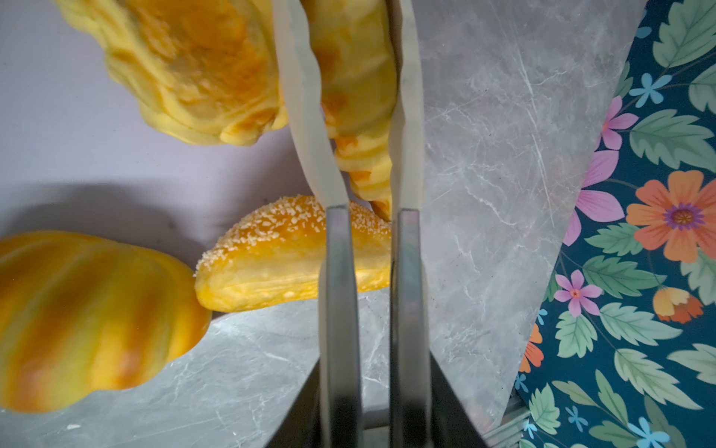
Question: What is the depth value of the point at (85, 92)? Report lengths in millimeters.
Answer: ~111 millimeters

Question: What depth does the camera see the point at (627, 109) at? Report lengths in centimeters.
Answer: ~30 centimeters

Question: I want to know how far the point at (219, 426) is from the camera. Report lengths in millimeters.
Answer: ~200 millimeters

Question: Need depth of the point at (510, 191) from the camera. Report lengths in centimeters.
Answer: ~24 centimeters

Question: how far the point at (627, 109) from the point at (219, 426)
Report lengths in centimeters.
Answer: ~51 centimeters

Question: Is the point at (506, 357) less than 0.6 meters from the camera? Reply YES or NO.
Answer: YES

